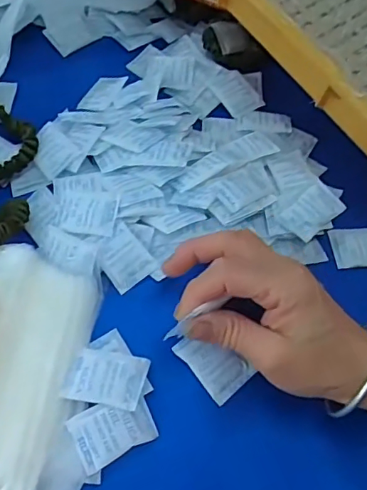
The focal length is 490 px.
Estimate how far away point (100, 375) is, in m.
0.295
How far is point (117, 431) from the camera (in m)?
0.284
